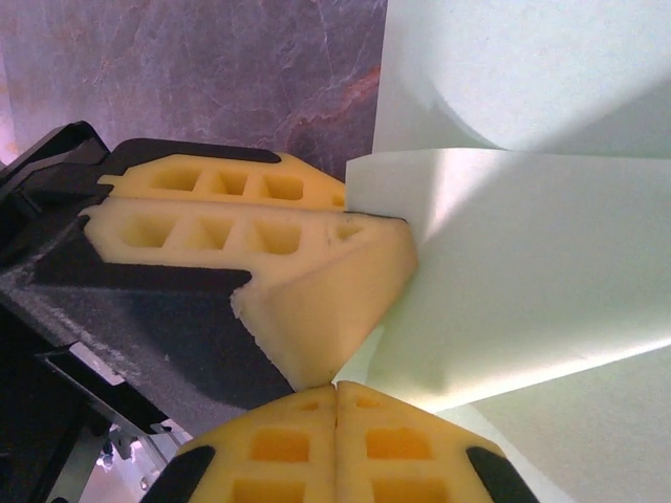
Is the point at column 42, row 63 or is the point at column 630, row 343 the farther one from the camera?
The point at column 42, row 63 is farther.
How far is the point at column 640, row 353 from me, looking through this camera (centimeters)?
Around 7.0cm.
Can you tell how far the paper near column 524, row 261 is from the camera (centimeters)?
8.0cm from the camera.
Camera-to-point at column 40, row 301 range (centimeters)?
Maybe 6.8cm.
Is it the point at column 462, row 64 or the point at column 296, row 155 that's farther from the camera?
The farther one is the point at column 296, row 155.
